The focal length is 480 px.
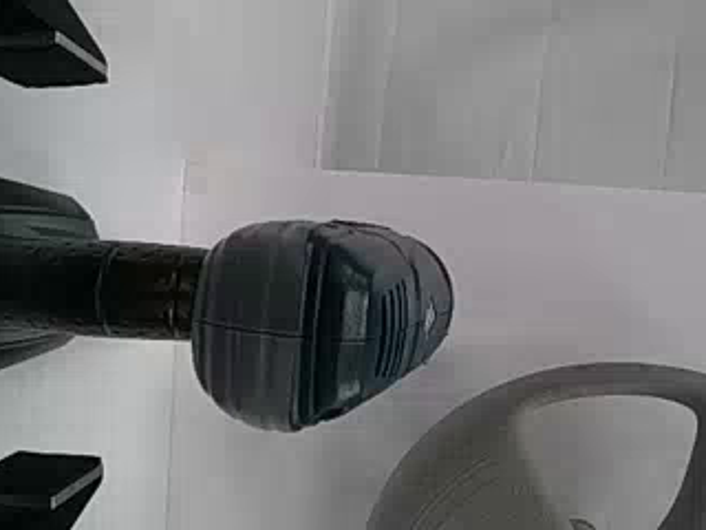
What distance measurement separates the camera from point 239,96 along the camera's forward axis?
44.8 cm

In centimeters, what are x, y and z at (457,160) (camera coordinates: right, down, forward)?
(19.3, -19.4, 88.9)

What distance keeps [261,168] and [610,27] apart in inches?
32.51

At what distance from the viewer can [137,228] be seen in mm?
289

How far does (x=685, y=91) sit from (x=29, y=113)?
101.4cm

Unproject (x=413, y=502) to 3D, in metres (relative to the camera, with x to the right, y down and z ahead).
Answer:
(0.031, 0.124, 0.247)

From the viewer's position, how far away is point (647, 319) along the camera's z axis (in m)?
0.32

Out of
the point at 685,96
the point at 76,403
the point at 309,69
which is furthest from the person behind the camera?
the point at 685,96

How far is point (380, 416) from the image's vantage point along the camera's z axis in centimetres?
33.9

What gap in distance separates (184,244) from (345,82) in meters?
0.65

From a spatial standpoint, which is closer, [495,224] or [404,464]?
[404,464]

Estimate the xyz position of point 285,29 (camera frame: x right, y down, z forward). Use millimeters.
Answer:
(-86, -297, 599)

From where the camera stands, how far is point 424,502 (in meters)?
0.24

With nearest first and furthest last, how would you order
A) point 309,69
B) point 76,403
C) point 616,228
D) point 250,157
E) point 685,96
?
point 76,403 < point 616,228 < point 250,157 < point 309,69 < point 685,96

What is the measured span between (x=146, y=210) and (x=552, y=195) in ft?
0.88

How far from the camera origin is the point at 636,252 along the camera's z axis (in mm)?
321

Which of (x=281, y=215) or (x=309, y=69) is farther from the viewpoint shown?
(x=309, y=69)

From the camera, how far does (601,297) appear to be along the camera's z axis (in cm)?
32.3

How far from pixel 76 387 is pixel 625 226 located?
348 millimetres

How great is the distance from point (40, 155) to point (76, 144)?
0.03 meters

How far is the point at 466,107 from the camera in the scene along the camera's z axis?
0.89 m

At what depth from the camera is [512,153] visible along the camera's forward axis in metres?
0.88

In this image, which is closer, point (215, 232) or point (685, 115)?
point (215, 232)
